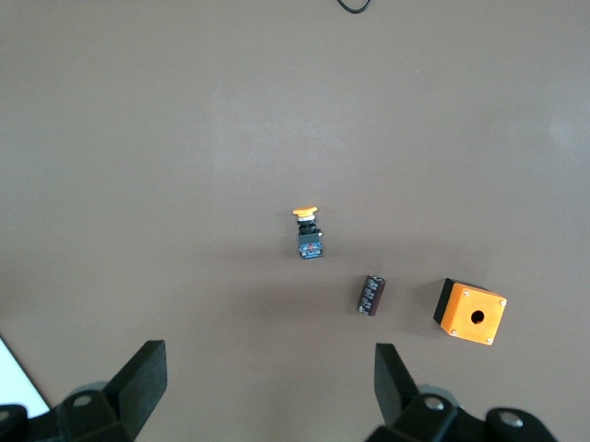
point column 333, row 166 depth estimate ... 57.5 centimetres.
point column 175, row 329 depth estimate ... 60.4 centimetres.
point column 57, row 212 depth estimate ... 58.1 centimetres.
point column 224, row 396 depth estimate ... 61.8 centimetres.
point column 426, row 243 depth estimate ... 58.9 centimetres.
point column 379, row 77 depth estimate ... 56.0 centimetres.
